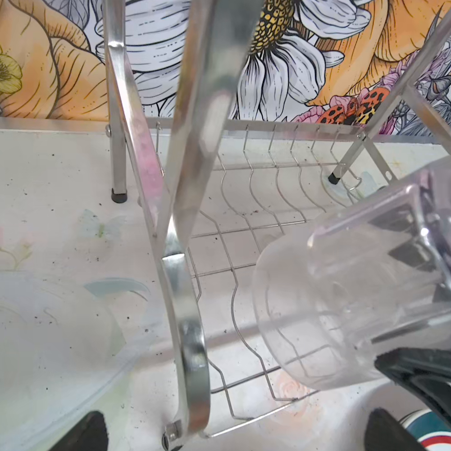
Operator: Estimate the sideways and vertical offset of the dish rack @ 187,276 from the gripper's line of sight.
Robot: The lateral and vertical move bringing the gripper in line with the dish rack @ 187,276 is 2.1 cm to the left and 1.9 cm up.
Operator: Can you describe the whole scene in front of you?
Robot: A metal wire rack with a shiny frame and dark-tipped feet stands on a white, speckled surface with faint coloured patterns. A clear, see-through container is at the right, close to my black gripper. Behind the rack is a colourful backdrop of large illustrated flowers in orange, white and pink.
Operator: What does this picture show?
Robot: It shows a silver metal dish rack on a pale surface, with a clear plastic-looking container at the right and a floral-patterned backdrop behind.
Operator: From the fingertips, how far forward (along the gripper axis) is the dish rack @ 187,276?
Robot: The axial distance from the jaws to the dish rack @ 187,276 is 5.7 cm.
